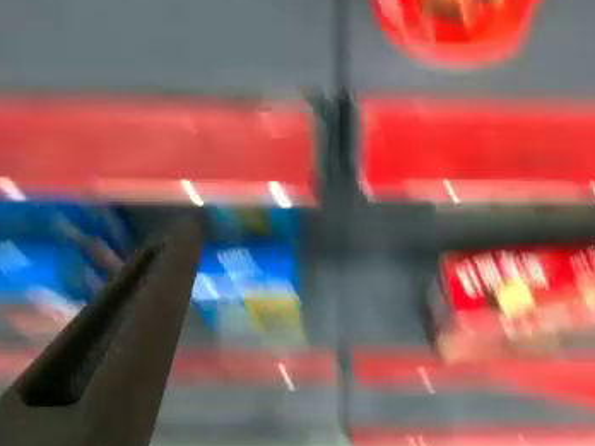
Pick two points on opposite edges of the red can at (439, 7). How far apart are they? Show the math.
Real size ≈ 6.2 cm
Edge pixels: (373, 7), (537, 7)
Size in the image = 537 − 373 = 164 px
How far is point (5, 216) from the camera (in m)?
0.484
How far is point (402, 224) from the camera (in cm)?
61.6
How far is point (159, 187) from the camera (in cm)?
23.4
